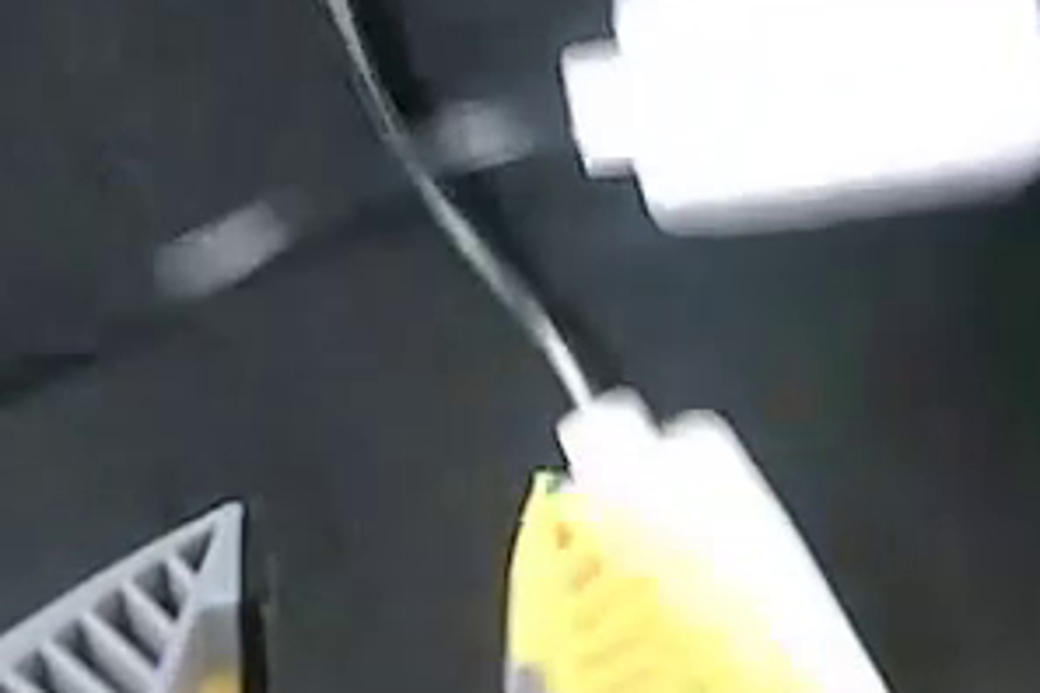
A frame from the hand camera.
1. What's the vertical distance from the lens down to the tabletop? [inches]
~8.2 in.
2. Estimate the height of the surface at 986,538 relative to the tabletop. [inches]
~0.0 in.
